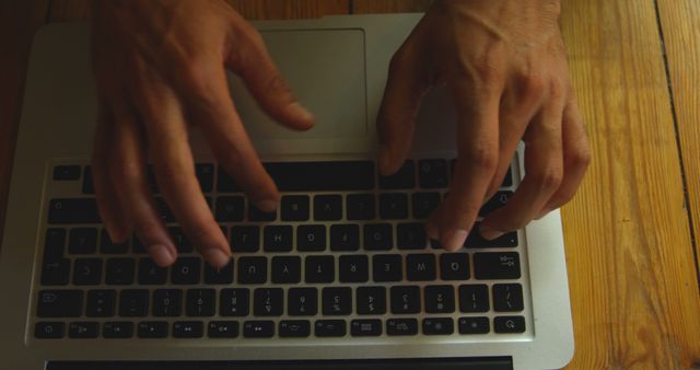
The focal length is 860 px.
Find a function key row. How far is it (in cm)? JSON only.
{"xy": [283, 326], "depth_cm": 47.1}
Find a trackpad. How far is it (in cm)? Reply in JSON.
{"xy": [314, 84], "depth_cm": 50.0}
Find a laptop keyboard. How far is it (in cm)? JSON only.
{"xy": [282, 264], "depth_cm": 47.6}
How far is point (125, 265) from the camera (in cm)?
47.9
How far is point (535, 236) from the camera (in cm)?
47.8
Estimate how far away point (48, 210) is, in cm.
48.9
